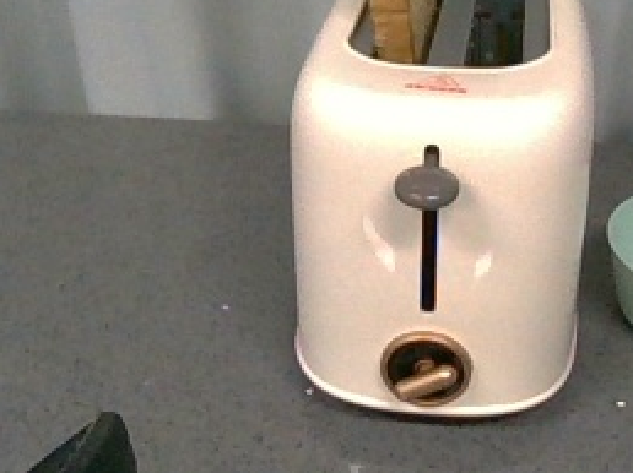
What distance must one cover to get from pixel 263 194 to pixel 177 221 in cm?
6.2

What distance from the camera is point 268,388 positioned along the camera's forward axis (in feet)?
1.570

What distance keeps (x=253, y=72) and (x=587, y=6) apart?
0.249 m

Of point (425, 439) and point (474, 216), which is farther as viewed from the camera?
point (425, 439)

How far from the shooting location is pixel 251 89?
0.749 metres

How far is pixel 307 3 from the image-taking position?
0.686 m

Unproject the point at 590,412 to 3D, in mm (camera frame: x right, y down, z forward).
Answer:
(130, 84, 452)

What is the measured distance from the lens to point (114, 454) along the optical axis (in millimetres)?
98

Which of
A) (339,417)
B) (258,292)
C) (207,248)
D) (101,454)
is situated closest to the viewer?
(101,454)

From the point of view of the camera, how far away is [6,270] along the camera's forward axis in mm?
584

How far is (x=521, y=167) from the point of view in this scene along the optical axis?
1.206ft

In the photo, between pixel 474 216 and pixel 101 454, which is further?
pixel 474 216

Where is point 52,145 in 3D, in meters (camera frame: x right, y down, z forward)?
(-0.187, -0.065, 0.729)

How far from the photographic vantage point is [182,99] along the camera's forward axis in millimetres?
746

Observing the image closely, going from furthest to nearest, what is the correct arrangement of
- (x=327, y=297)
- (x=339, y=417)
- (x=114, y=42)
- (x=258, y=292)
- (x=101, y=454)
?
(x=114, y=42) → (x=258, y=292) → (x=339, y=417) → (x=327, y=297) → (x=101, y=454)

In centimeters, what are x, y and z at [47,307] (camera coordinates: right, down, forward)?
(-14.4, 3.9, 54.9)

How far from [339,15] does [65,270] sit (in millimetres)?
236

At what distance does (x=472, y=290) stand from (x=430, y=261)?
0.022m

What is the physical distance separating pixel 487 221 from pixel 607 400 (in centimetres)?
13.8

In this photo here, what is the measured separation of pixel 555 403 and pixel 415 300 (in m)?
0.106

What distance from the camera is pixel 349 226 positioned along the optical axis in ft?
1.297

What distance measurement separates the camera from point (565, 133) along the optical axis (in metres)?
0.372
